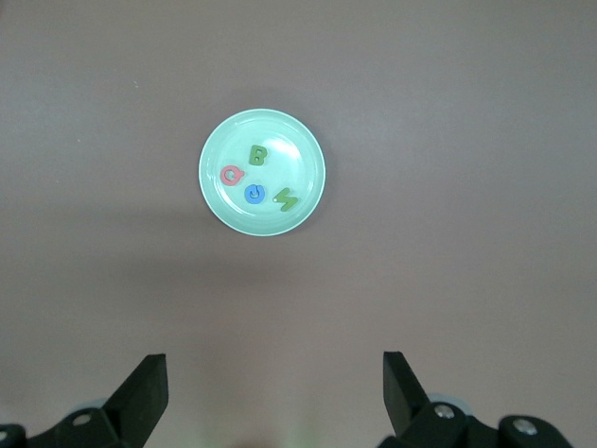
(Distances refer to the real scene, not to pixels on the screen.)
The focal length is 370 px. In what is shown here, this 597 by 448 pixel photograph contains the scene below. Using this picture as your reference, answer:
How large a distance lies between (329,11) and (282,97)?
0.147m

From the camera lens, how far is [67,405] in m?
0.663

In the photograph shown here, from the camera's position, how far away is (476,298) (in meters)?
0.632

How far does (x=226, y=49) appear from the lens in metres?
0.567

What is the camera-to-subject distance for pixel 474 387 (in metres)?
0.659

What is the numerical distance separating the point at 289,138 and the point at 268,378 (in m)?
0.422

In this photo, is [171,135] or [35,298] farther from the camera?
[35,298]

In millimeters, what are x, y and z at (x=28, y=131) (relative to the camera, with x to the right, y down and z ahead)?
(-433, -148, 584)

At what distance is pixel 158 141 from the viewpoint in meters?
0.588

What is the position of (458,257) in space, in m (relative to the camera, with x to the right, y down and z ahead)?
(0.272, 0.057, 0.621)

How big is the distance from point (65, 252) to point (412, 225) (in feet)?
1.930

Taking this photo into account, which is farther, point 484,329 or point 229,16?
point 484,329

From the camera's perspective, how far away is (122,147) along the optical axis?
0.589 m

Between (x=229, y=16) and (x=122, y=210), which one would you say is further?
(x=122, y=210)

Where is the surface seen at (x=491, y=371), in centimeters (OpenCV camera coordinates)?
(34.9, 26.8, 65.5)

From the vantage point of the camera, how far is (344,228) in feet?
2.010

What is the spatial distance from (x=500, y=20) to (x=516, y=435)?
2.127 feet

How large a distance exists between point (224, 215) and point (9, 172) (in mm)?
361

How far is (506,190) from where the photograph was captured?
0.601 metres

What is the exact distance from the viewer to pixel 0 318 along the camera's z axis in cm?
63.5

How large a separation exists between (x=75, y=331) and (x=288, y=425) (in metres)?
0.418
